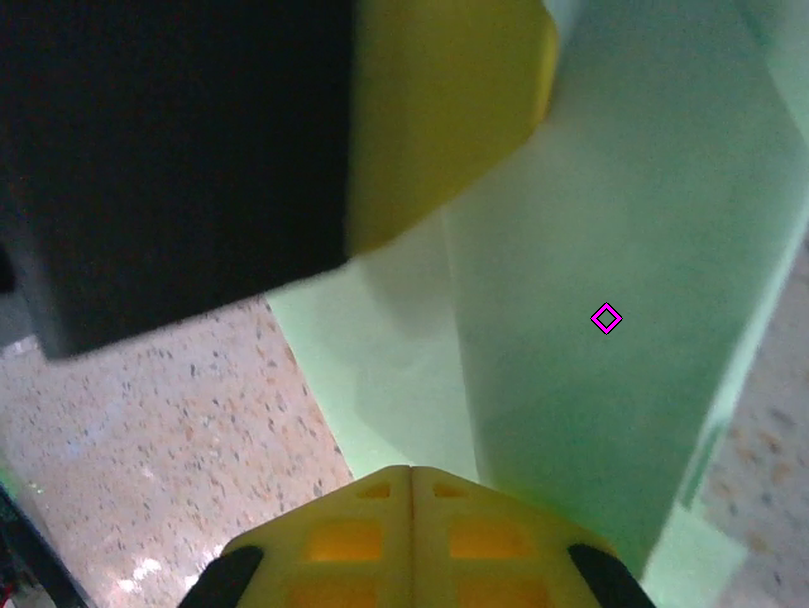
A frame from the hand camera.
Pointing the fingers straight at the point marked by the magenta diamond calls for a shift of 1.2 inches to the right and 1.5 inches up.
